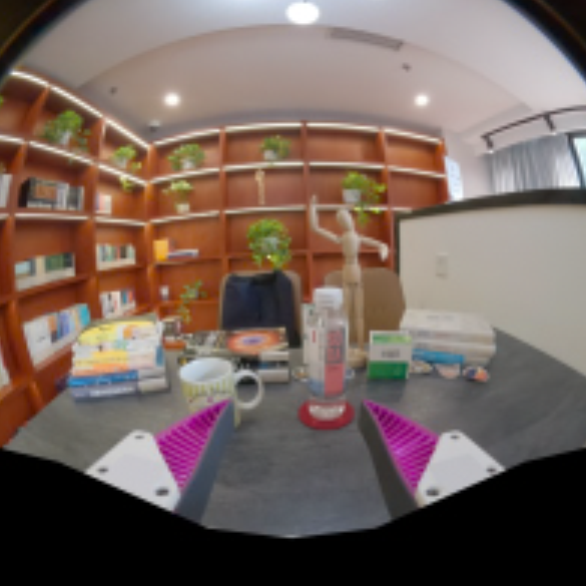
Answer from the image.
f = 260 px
> how much deeper in the frame is pixel x=473, y=320 than the grey table at x=293, y=461
In centimetres, please. Roughly is fine. Use a full sentence.
Relative to the camera, pixel x=473, y=320 is deeper than the grey table at x=293, y=461 by 25 centimeters.
> Taking pixel x=91, y=172 as the reference, how far behind it is pixel x=320, y=145 in depth? In centimetres, please. Roughly is fine. Use a full sentence.
Taking pixel x=91, y=172 as the reference, pixel x=320, y=145 is farther away by 102 centimeters.
> How far off is pixel x=91, y=172 from the grey table at x=293, y=461? In centimetres, please. Roughly is fine. Use a full sentence.
The distance from the grey table at x=293, y=461 to pixel x=91, y=172 is 214 centimeters.
> From this vantage point, how far off is pixel x=274, y=503? In centimetres, please. Roughly is fine. Use a full sentence.
Measured from the camera, pixel x=274, y=503 is 21 centimeters away.
> I'm checking: pixel x=305, y=464 further than 40 centimeters from the camera?
no
> Check whether the distance from the camera to pixel x=344, y=121 is below 100 centimeters.
no
